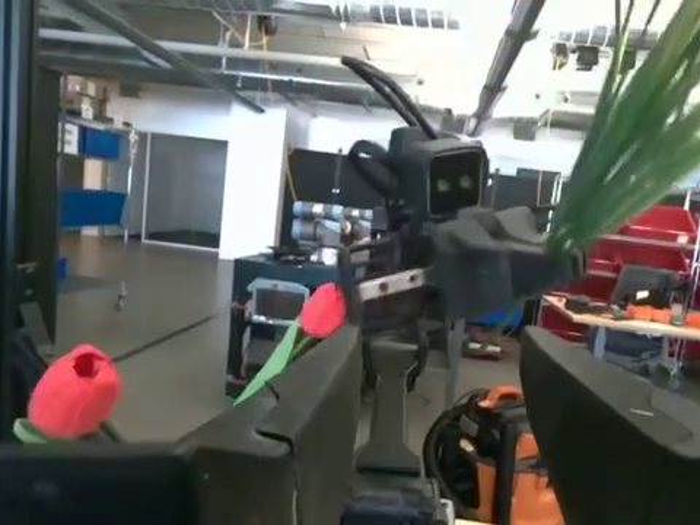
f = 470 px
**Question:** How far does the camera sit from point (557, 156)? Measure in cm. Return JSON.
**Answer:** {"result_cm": 433.0}

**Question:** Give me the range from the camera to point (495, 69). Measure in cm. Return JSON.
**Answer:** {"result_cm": 325.7}

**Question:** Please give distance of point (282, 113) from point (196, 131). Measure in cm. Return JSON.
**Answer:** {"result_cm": 91.3}

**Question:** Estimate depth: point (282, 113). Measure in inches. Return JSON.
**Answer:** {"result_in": 198.7}

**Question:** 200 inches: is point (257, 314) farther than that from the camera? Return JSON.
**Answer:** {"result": false}

